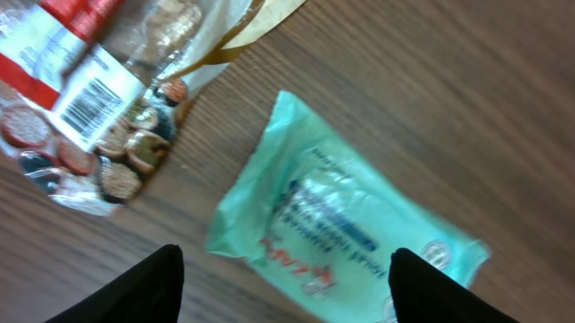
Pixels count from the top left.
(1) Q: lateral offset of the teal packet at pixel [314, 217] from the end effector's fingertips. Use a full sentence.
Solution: The lateral offset of the teal packet at pixel [314, 217] from the gripper fingertips is 1.2 centimetres right.
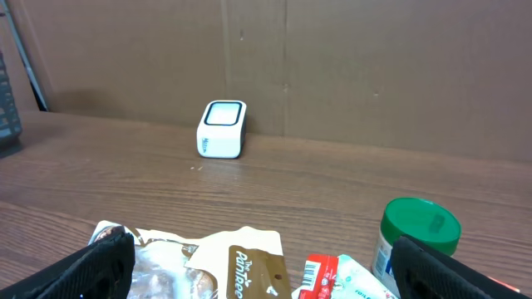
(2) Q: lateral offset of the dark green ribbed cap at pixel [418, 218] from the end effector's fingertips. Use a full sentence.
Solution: The lateral offset of the dark green ribbed cap at pixel [418, 218] from the gripper fingertips is 14.7 centimetres right.
